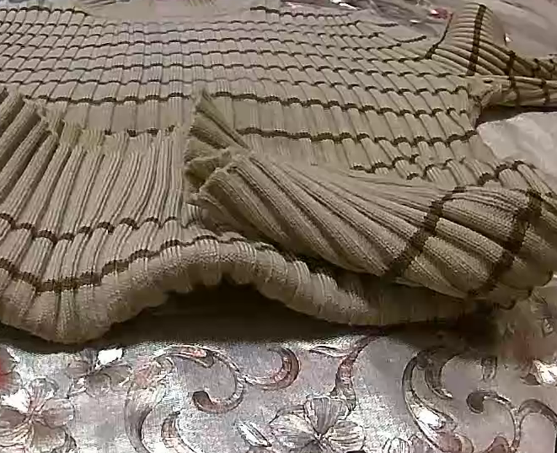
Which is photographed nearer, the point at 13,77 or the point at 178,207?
the point at 178,207

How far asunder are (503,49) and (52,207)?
31.7cm

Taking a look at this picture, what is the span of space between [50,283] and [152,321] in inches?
1.53

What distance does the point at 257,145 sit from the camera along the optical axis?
308mm

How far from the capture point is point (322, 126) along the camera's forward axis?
32.5cm

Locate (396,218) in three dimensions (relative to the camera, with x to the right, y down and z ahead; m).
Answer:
(0.041, -0.003, 0.214)

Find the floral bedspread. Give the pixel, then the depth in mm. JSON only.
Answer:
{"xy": [89, 423], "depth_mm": 179}

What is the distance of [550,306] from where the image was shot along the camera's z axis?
0.805ft

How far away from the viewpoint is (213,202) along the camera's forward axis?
0.216 metres

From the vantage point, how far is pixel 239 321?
0.220 m

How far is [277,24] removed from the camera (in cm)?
47.4

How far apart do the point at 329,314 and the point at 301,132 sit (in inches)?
5.20

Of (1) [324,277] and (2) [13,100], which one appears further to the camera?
(2) [13,100]

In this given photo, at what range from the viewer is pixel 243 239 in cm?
21.1

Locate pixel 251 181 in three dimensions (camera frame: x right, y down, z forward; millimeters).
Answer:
(-9, -15, 217)

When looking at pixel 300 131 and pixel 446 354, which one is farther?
pixel 300 131

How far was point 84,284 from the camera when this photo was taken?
206 mm

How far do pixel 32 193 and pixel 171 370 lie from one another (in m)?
0.103

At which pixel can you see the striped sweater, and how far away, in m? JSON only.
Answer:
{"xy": [123, 145], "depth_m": 0.296}
